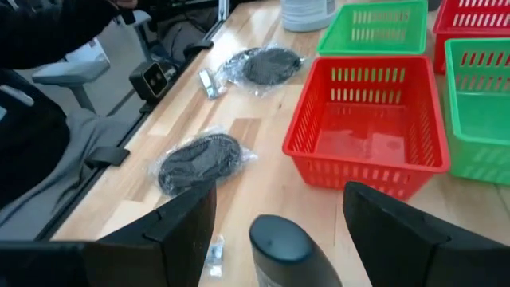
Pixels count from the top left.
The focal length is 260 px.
In camera coordinates, the green basket at pixel (476, 88) has a depth of 279 mm.
Along the gripper's pointing direction, the red basket at pixel (365, 138) lies ahead of the fingertips by 160 mm.
The arm's lateral step to align the jaws with the green basket at pixel (476, 88) is 231 mm right.
Measured against the claw, the red basket at pixel (365, 138) lies right.
